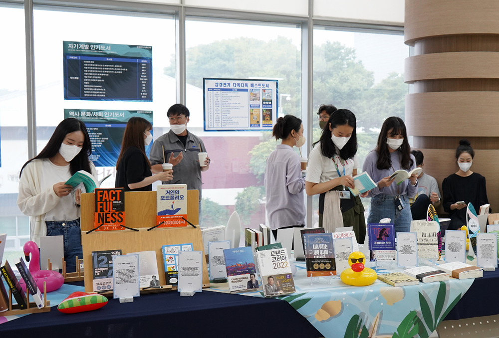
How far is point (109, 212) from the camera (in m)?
1.88
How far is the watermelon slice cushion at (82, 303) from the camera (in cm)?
158.4
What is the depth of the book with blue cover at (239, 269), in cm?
184.5
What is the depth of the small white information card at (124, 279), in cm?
169.8
